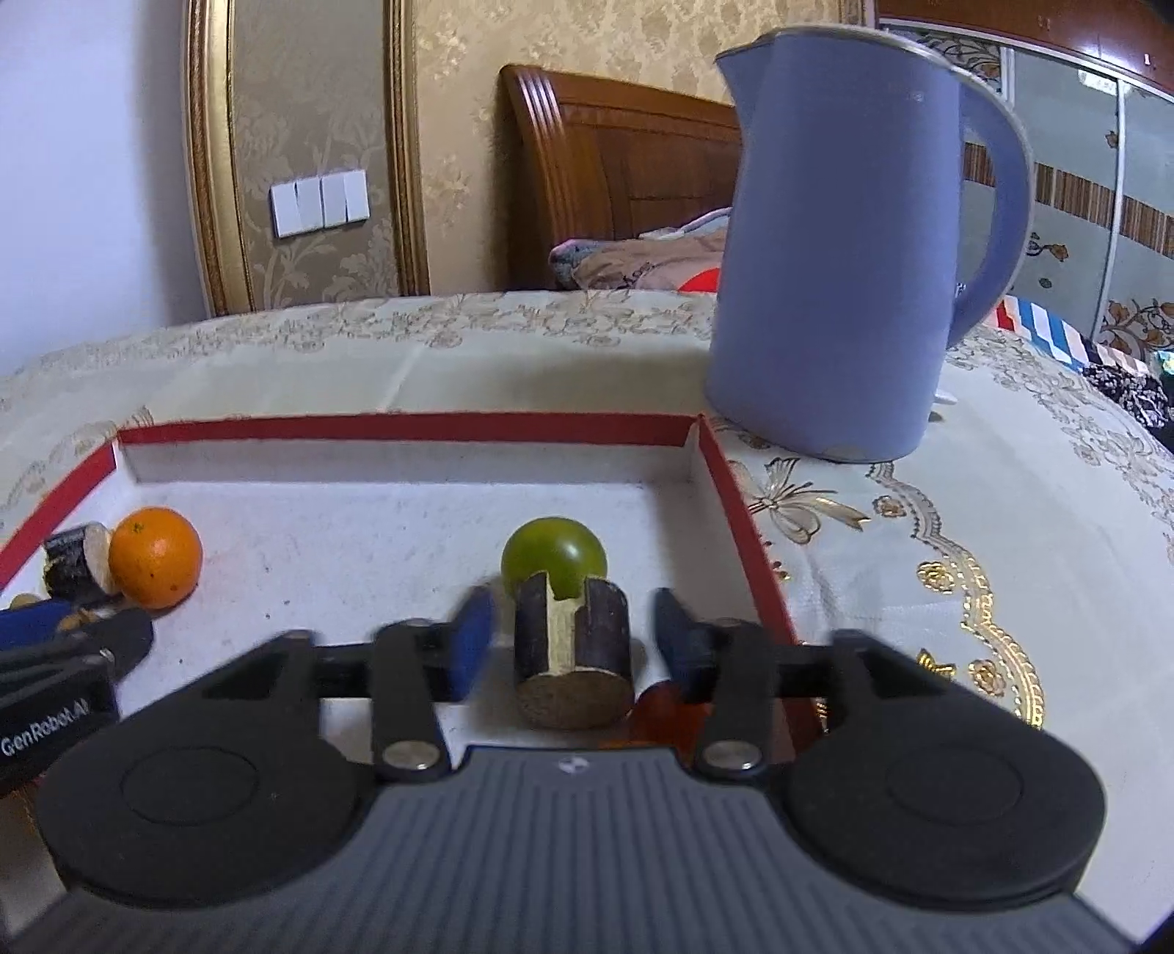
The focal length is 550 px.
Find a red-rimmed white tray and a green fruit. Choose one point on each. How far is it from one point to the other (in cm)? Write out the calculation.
Red-rimmed white tray: pixel (340, 528), depth ≈ 21.9 cm
Green fruit: pixel (560, 548), depth ≈ 16.8 cm
Offset in the image plane ≈ 9.6 cm
Depth offset = 21.9 - 16.8 = 5.1 cm
Total distance = √(offset in the image plane² + depth offset²) = √(9.6² + 5.1²) = 10.9 cm
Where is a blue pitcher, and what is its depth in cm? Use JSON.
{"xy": [841, 310], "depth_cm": 24.1}
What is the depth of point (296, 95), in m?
0.65
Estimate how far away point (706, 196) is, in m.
1.36
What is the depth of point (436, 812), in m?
0.05
